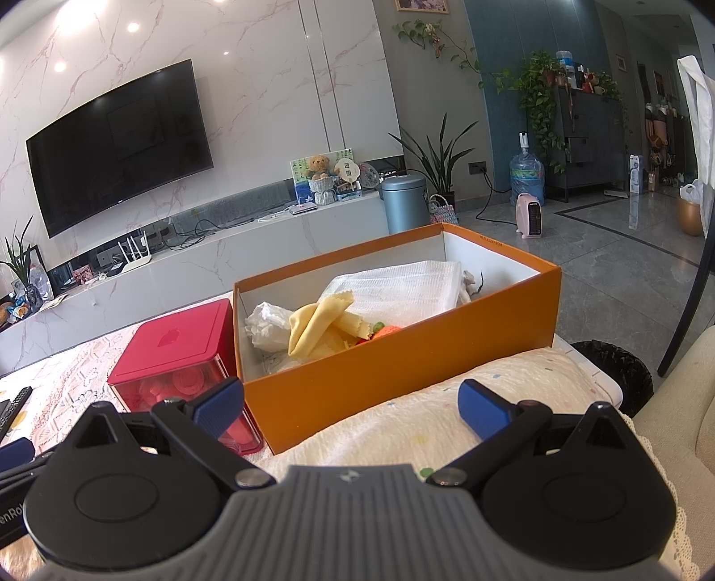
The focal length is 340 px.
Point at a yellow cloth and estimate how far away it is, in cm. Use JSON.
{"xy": [321, 327], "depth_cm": 27.9}
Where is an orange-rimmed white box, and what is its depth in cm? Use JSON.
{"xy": [512, 315], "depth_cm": 25.8}
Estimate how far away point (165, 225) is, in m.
1.733
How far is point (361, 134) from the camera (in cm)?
188.5
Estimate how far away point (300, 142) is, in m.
1.802
